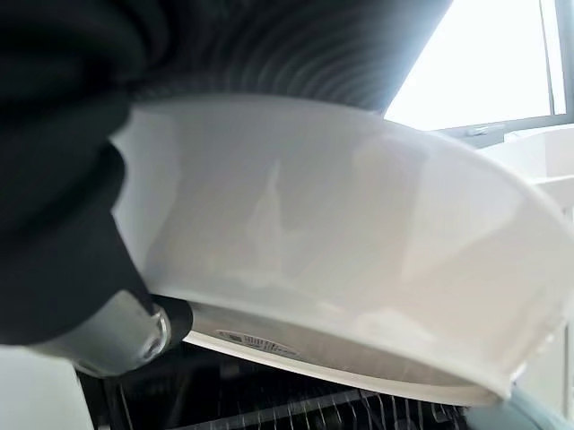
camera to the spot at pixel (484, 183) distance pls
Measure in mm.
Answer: 71
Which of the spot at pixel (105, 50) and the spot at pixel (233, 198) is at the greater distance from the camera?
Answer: spot at pixel (233, 198)
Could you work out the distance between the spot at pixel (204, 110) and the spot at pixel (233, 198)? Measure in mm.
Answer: 23
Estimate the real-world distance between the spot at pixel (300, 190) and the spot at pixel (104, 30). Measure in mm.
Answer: 48
